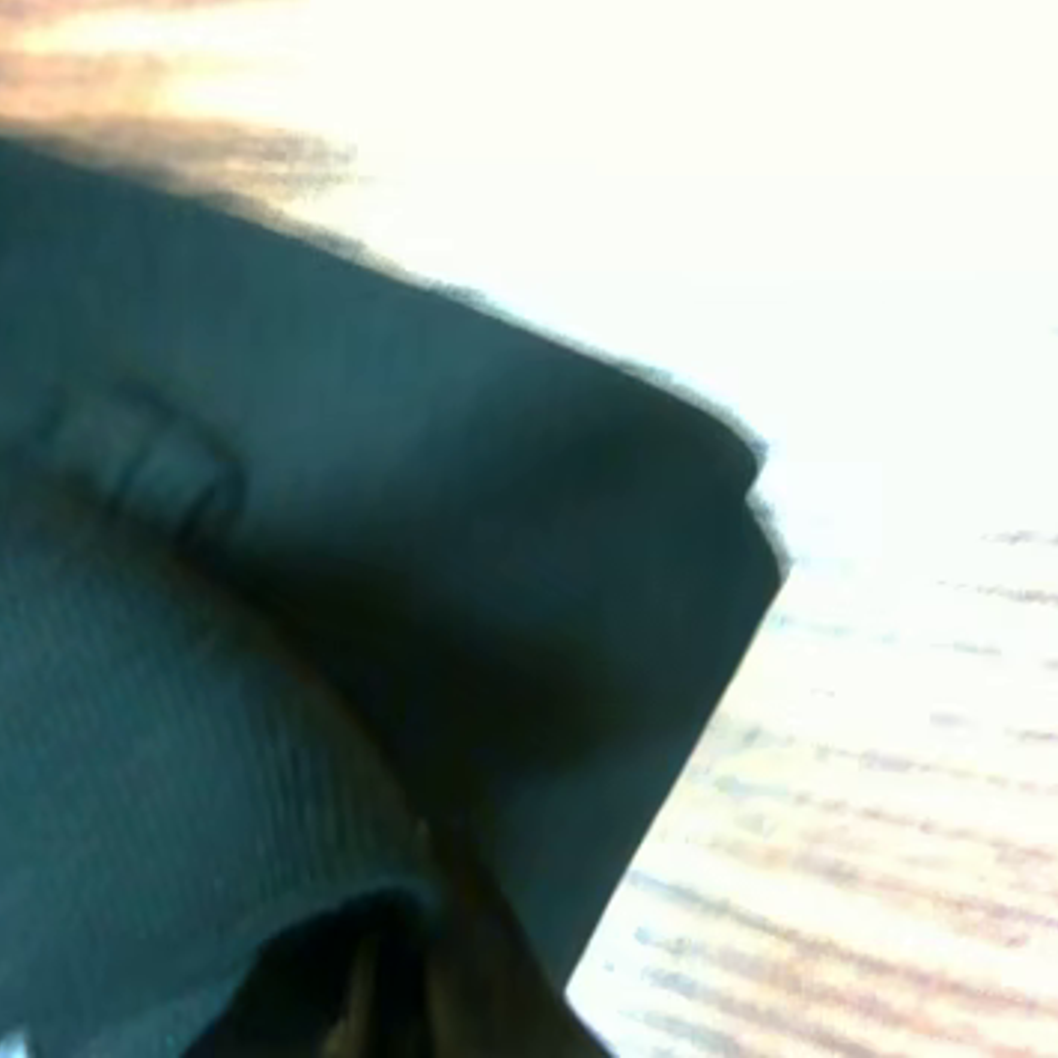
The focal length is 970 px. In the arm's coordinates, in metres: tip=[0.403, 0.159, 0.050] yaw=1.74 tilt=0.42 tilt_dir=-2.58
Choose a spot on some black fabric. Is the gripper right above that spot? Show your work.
Black fabric: at (70, 567)
Where the gripper would land: (460, 727)
Gap right in the picture ≈ -0.059 m
Gap up in the picture ≈ 0.025 m
Picture right, in the arm's axes = (cos(yaw), sin(yaw)) = (cos(1.74), sin(1.74)) = (-0.168, 0.986)
Picture up, in the arm's axes = (-sin(yaw), cos(yaw)) = (-0.986, -0.168)
Move = gap right × picture right + gap up × picture up = -0.059 × (-0.168, 0.986) + 0.025 × (-0.986, -0.168) = (-0.015, -0.062) m
New position = tip + move = (0.403, 0.159) + (-0.015, -0.062) = (0.388, 0.097) m
Length of the move = √((-0.015)² + (-0.062)²) = 0.064 m
Lined up (within 0.02 m)? 0.064 ≥ 0.02, so no
